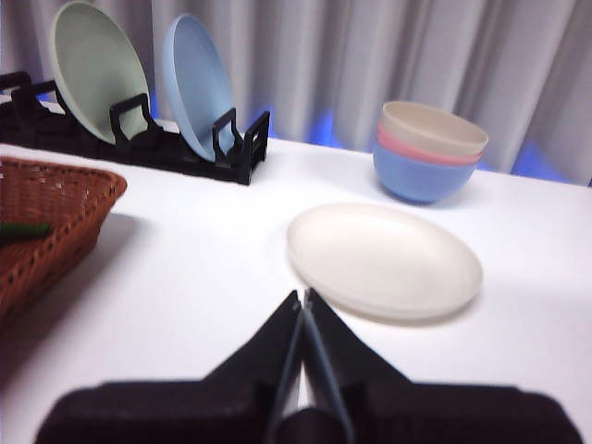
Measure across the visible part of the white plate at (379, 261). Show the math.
Physical span ≈ 19.0 cm
Edge pixels: (287, 231), (474, 294)
Span in the image = √((474 - 287)² + (294 - 231)²) = 197 px
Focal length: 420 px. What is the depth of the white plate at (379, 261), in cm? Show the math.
Depth = focal length × physical span / span in the image = 420 × 19.0 / 197 = 40.5 cm
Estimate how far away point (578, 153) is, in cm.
74.1
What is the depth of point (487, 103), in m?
0.734
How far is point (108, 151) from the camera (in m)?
0.580
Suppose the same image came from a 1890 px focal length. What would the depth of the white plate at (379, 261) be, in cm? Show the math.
Depth = focal length × physical span / span in the image = 1890 × 19.0 / 197 = 182.3 cm
